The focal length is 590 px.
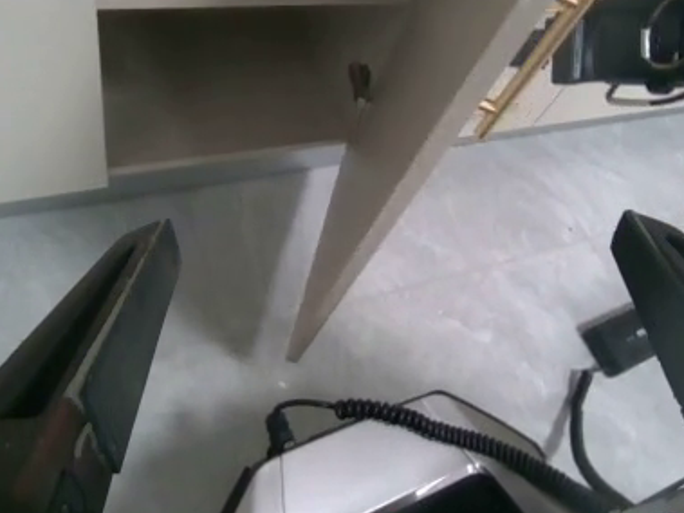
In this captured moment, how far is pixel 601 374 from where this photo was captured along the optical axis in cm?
104.6

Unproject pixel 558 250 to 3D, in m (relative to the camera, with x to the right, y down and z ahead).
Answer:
(0.435, -0.012, 1.171)

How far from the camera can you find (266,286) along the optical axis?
37.07 inches

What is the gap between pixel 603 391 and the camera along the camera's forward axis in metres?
1.031

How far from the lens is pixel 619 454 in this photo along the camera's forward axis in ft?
3.233

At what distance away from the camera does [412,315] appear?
3.273 feet

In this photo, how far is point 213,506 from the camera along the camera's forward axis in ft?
2.521

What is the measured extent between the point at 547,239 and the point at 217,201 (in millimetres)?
652

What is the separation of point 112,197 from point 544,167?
0.871 m

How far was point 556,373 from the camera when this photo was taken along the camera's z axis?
1025 mm

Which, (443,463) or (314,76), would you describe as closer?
(443,463)

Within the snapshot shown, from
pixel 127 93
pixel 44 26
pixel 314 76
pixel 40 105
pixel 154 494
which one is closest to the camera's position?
pixel 44 26

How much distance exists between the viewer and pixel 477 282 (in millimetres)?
1074

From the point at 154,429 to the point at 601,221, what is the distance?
3.205 ft

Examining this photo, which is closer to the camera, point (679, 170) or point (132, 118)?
point (132, 118)

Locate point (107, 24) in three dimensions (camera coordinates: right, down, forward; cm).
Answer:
(-35.5, -35.2, 90.3)

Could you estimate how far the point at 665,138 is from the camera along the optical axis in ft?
4.762

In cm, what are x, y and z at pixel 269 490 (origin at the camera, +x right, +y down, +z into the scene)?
(-7.1, 23.1, 58.0)

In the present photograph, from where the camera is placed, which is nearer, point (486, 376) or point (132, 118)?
point (132, 118)

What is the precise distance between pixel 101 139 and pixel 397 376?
0.548 m

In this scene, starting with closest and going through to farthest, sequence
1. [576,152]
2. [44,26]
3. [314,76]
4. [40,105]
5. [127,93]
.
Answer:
[44,26], [40,105], [127,93], [314,76], [576,152]

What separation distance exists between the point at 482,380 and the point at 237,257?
45.1cm

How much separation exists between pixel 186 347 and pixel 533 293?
63.5 cm
